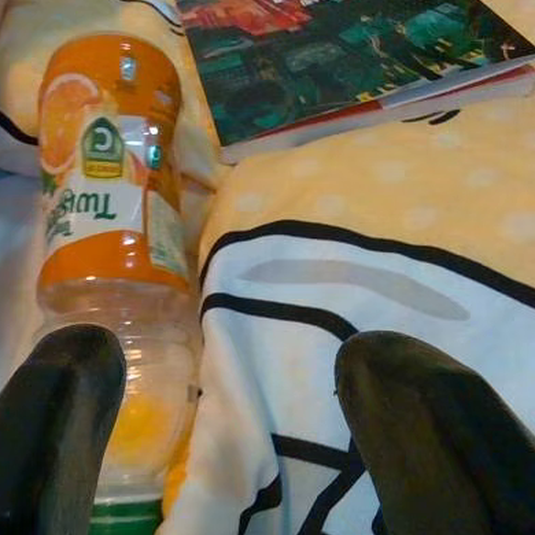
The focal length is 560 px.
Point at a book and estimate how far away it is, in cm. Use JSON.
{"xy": [309, 55], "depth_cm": 27.8}
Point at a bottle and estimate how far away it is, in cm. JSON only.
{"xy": [113, 272], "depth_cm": 17.9}
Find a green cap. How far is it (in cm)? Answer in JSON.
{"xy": [122, 528], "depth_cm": 16.3}
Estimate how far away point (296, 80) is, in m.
0.27
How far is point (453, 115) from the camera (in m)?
0.23
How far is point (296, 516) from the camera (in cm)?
16.2
